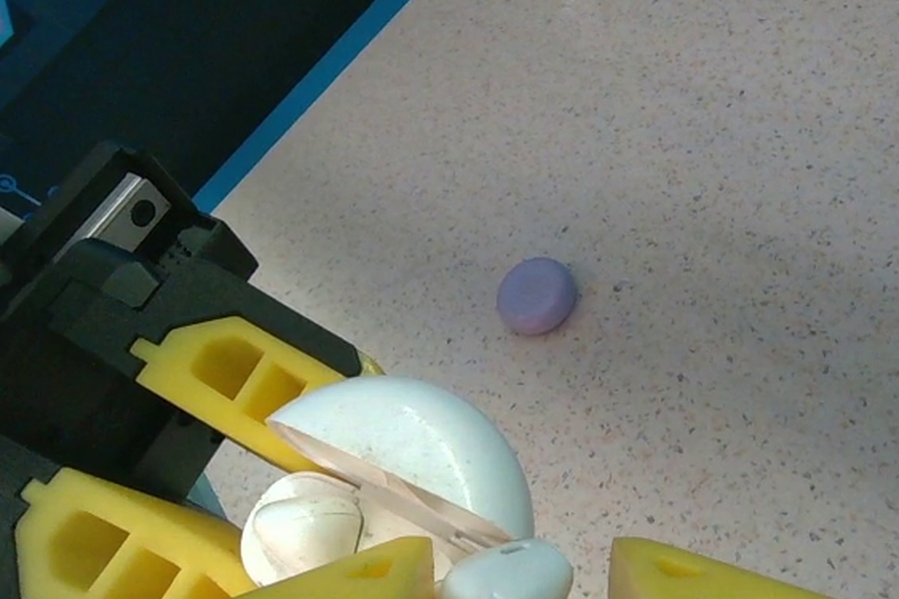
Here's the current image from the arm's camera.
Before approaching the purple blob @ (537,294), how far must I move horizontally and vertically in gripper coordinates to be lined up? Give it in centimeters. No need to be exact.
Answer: It's 1 cm right and 7 cm down in the gripper's frame.
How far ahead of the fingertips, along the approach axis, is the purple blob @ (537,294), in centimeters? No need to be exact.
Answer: About 28 cm.
